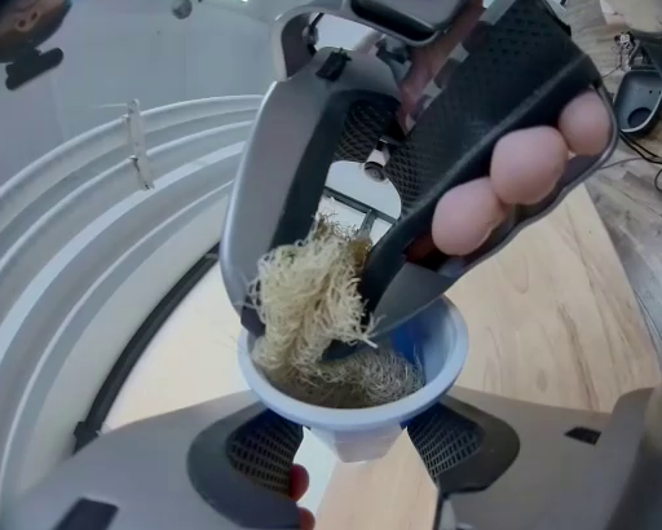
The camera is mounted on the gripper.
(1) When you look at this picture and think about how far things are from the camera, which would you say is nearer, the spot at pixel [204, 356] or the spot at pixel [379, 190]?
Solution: the spot at pixel [204, 356]
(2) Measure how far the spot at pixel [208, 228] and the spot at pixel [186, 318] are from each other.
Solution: about 0.549 meters
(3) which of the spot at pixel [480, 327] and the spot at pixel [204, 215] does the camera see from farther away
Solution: the spot at pixel [204, 215]
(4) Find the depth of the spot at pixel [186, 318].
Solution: about 0.930 meters
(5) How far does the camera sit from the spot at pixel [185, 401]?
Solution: about 0.664 meters
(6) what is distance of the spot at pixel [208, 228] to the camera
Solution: about 1.129 meters
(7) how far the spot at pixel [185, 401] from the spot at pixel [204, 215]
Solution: about 0.974 meters
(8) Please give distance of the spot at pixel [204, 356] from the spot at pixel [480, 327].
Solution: about 1.101 meters
